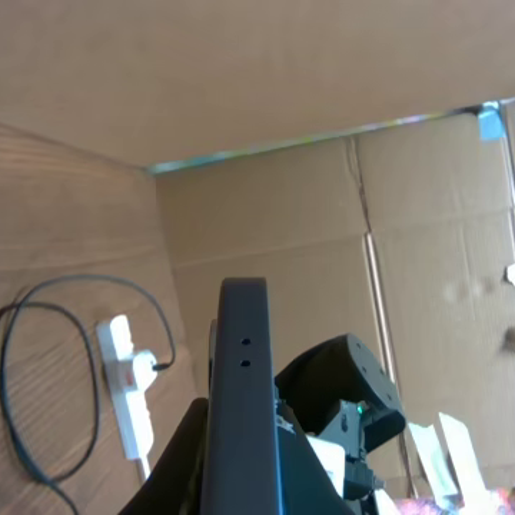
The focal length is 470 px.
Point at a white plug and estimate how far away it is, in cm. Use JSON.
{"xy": [130, 372], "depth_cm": 64.1}
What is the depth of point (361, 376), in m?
0.278
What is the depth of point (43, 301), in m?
0.541
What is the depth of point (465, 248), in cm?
97.3
